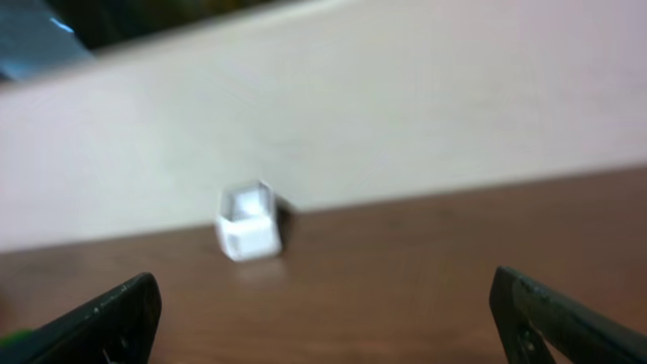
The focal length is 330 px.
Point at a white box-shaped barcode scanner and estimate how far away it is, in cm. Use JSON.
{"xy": [246, 220], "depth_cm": 51.2}
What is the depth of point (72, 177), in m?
0.709
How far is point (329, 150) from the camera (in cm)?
60.4
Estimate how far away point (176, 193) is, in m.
0.683
